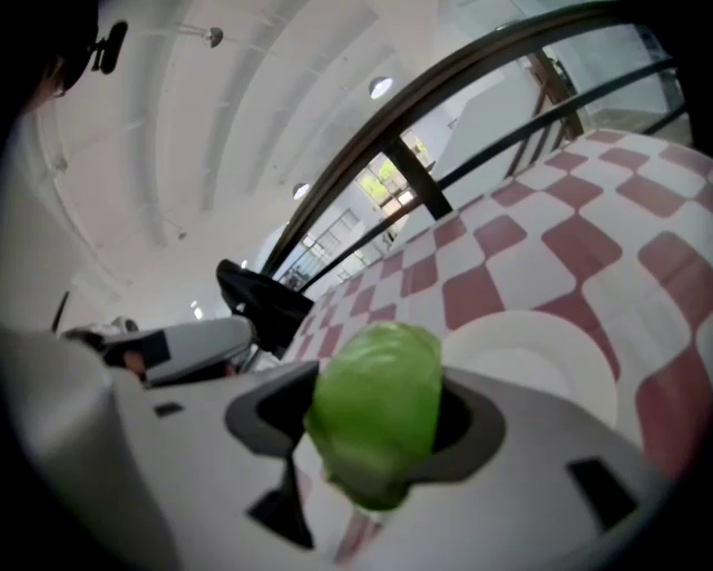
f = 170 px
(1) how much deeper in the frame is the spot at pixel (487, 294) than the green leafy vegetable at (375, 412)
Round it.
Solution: 9 centimetres.
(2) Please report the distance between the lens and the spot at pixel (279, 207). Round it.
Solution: 499 centimetres.
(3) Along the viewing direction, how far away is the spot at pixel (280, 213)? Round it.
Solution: 512 centimetres.
